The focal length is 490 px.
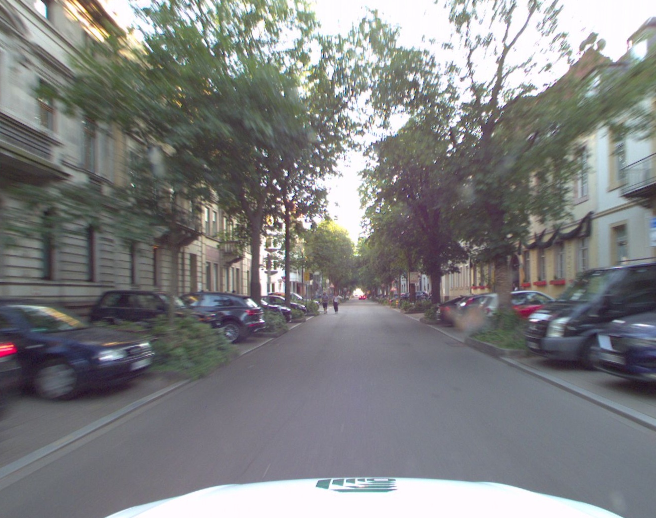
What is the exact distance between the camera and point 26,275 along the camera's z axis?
14.9 m

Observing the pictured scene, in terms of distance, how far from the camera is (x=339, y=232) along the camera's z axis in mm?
67307

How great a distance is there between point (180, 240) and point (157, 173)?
17.6 meters

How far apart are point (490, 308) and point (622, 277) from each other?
6.35 meters

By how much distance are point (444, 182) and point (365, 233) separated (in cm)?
2782

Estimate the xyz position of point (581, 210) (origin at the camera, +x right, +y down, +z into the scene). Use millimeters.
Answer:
(11295, -2103, 21348)

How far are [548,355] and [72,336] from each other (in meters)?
8.35

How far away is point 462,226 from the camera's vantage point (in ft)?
47.4

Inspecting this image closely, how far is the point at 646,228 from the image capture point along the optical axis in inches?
460

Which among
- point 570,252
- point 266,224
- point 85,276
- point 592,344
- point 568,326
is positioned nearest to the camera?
point 592,344

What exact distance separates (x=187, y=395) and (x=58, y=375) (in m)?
1.89

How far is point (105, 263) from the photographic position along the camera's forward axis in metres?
19.5

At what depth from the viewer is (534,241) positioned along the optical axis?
26126 mm

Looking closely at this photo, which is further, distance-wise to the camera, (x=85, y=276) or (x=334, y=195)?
(x=334, y=195)

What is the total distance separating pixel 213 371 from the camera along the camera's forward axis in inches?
424

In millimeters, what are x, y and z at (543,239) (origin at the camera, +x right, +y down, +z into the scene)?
(11299, -960, 25078)

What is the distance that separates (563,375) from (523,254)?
73.1 feet

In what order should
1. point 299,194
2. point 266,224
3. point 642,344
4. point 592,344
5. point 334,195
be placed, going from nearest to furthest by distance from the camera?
point 642,344
point 592,344
point 299,194
point 334,195
point 266,224

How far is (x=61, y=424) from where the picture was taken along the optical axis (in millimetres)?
6141

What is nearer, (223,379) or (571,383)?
(571,383)

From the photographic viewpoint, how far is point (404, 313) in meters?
35.7

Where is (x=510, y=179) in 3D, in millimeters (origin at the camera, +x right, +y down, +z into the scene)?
(5152, -2171, 13652)

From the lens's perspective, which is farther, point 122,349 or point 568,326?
point 568,326
